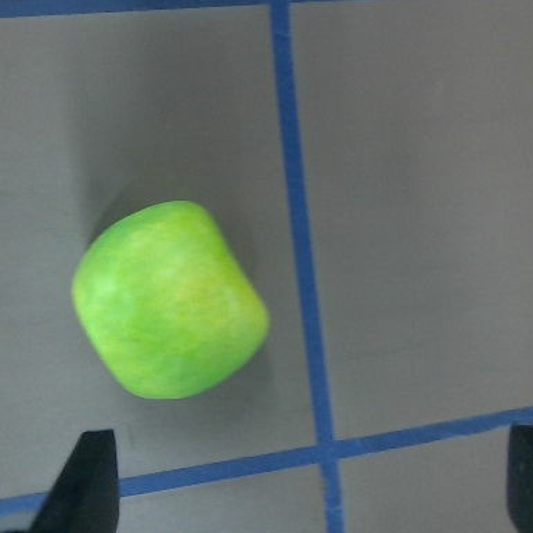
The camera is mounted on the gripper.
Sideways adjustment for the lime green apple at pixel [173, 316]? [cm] left: 4.6 cm
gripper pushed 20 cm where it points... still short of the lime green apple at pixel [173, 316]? no
